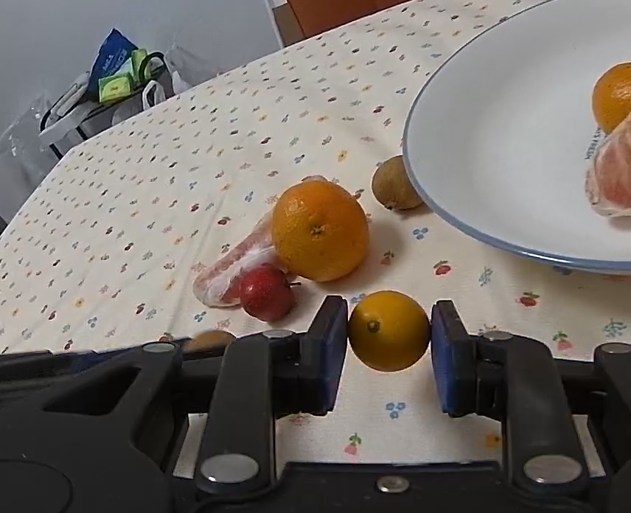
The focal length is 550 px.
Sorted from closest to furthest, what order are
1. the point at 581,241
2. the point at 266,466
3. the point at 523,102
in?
the point at 266,466, the point at 581,241, the point at 523,102

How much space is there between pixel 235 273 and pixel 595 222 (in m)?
0.16

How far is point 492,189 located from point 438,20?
0.24 m

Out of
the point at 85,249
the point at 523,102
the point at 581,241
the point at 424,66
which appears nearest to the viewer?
the point at 581,241

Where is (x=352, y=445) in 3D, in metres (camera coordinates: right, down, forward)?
(0.011, 0.066, 0.183)

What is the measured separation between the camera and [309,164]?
1.097 feet

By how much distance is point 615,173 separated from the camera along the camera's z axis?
0.549ft

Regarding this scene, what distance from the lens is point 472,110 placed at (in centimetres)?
25.3

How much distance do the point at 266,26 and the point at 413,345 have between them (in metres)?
1.99

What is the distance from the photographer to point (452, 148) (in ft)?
0.77

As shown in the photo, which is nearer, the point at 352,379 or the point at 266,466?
the point at 266,466

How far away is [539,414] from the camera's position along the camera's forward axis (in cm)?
7.1

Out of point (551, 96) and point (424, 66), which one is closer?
point (551, 96)

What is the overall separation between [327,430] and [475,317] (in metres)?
0.07

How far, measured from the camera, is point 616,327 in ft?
0.53

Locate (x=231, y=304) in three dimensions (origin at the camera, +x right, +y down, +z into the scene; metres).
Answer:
(-0.041, 0.023, 0.265)

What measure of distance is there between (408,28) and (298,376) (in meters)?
0.39

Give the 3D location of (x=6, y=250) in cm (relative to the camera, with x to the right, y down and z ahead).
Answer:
(-31.8, 0.4, 50.1)

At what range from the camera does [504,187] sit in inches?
8.89

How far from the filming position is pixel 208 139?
1.444 ft

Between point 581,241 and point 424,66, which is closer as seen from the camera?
point 581,241

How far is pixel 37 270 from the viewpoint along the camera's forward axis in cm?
42.2

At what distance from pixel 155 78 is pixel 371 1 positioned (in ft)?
4.32
